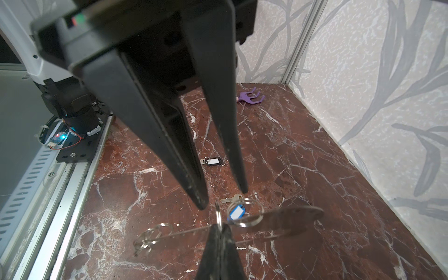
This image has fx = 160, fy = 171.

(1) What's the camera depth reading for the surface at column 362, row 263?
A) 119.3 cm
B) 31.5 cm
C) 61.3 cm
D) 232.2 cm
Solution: B)
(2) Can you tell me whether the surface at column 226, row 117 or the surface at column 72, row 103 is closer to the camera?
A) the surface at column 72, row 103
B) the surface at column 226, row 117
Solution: B)
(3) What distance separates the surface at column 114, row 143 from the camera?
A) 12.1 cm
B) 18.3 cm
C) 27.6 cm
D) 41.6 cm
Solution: D)
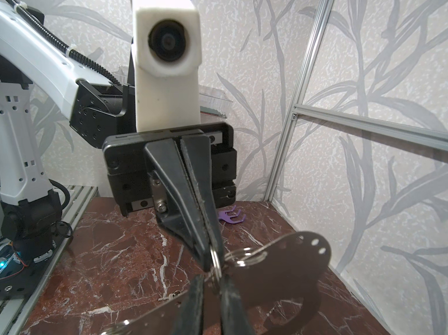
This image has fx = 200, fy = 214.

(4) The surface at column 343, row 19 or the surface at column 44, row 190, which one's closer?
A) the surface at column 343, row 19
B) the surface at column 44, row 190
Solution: B)
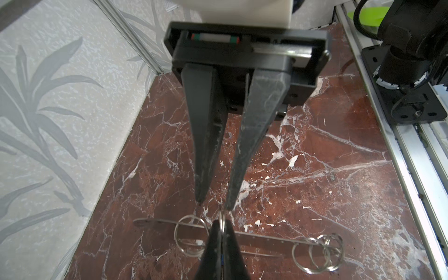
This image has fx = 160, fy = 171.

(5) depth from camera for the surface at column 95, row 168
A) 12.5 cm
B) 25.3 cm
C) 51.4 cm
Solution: C)
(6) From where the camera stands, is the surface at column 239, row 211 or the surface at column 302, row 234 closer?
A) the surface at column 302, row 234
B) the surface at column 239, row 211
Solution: A)
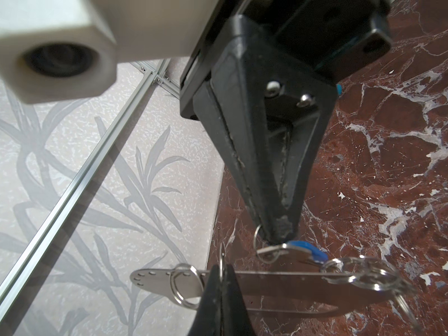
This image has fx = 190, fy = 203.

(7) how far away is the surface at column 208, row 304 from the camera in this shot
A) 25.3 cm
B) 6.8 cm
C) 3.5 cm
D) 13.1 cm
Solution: B)
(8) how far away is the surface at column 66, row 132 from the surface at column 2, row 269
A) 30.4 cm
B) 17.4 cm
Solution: A)
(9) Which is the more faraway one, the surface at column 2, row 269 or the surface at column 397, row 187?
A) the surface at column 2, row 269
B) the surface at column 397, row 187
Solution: A)
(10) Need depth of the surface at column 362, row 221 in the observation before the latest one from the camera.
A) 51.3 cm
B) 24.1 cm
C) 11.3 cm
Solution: B)
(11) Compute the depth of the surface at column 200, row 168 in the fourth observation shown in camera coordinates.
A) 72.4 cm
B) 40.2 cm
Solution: A)
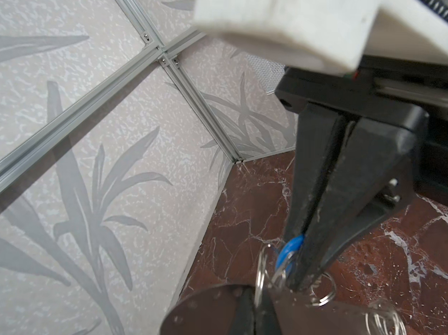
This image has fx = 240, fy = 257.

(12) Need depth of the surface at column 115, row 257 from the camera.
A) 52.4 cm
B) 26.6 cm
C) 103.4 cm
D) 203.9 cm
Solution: A)
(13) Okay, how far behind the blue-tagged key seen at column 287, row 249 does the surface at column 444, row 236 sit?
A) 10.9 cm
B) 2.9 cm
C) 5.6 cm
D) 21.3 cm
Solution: D)
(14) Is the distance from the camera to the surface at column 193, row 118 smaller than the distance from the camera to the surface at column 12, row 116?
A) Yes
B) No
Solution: B)
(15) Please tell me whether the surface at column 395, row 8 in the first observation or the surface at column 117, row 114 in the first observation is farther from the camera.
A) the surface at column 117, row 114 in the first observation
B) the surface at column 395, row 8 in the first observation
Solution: B)
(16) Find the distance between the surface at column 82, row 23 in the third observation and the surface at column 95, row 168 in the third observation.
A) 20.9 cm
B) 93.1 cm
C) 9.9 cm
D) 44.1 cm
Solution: D)
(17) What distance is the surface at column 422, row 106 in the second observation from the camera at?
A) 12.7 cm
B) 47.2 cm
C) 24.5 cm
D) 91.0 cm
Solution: B)
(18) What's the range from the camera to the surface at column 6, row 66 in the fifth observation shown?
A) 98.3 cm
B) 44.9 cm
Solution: B)
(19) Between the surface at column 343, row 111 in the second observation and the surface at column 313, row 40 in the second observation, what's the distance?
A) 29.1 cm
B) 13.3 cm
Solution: A)
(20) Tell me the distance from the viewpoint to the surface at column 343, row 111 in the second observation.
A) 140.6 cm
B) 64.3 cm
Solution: B)
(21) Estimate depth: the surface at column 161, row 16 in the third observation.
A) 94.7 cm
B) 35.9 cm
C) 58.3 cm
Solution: C)
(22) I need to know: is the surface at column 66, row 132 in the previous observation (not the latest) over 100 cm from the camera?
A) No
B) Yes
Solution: A)
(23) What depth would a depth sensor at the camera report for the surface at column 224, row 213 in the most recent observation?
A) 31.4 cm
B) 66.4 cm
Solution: B)
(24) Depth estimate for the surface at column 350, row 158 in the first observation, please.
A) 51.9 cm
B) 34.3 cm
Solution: A)
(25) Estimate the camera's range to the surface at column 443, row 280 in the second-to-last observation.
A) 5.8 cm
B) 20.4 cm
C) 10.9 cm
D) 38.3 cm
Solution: B)
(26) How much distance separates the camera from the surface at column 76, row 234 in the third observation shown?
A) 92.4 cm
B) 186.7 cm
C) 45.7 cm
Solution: C)
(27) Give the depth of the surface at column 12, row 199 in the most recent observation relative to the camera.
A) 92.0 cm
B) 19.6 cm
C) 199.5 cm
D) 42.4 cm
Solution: D)
